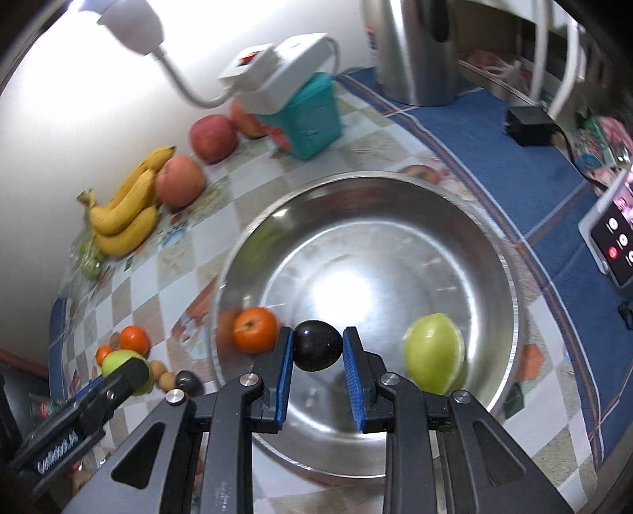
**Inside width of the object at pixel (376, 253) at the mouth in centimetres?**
22 cm

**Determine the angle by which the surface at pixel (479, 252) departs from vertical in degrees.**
31°

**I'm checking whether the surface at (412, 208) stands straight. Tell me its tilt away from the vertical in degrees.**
33°

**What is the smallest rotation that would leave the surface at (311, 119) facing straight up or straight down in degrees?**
85°

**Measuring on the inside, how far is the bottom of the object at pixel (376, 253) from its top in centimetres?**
3 cm

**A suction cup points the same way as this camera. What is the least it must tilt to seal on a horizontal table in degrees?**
30°

